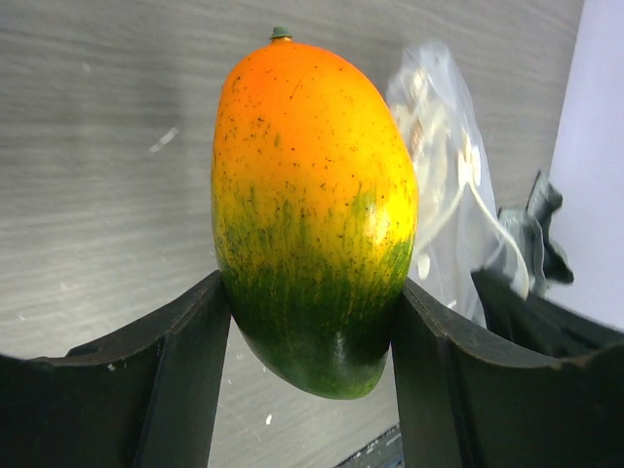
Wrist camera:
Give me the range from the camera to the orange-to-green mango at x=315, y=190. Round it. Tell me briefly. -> The z-distance from the camera to the orange-to-green mango at x=315, y=190 is 9 centimeters.
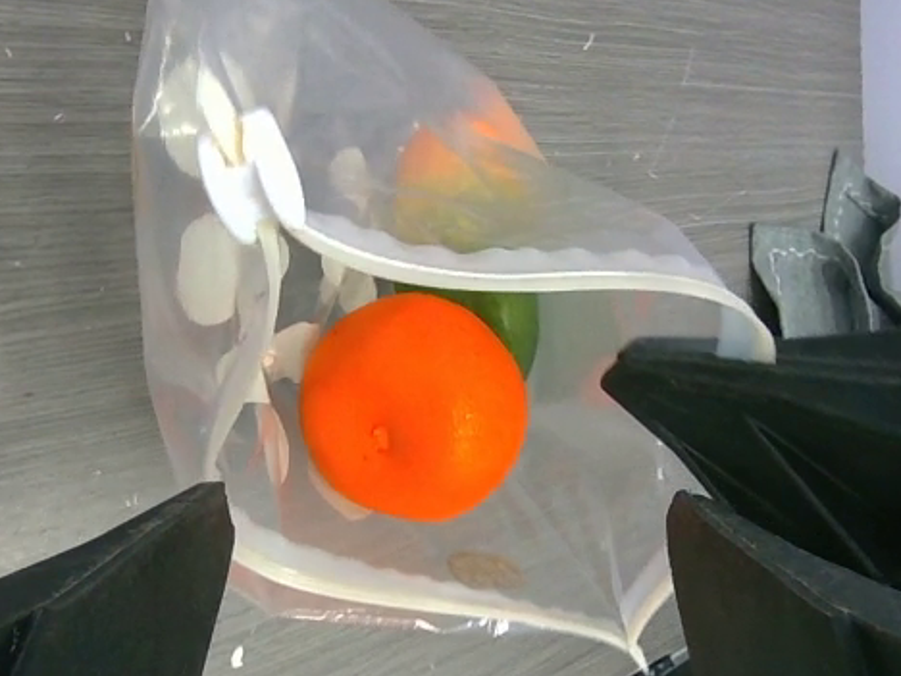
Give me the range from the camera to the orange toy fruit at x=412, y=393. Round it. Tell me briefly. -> The z-distance from the camera to the orange toy fruit at x=412, y=393 is 23 centimeters.
